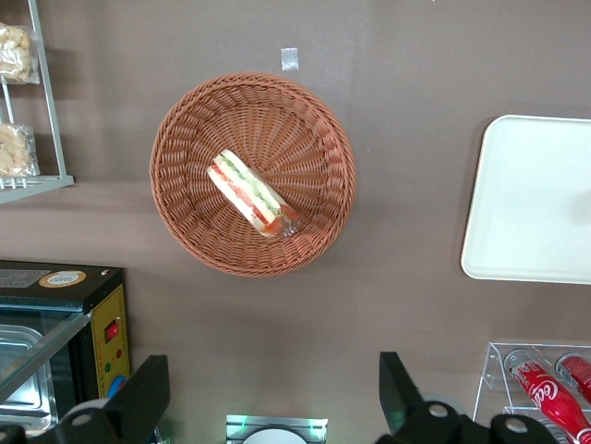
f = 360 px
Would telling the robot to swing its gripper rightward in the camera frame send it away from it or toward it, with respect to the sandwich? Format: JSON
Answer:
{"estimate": "away from it"}
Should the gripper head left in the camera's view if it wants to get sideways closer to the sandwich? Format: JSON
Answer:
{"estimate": "yes"}
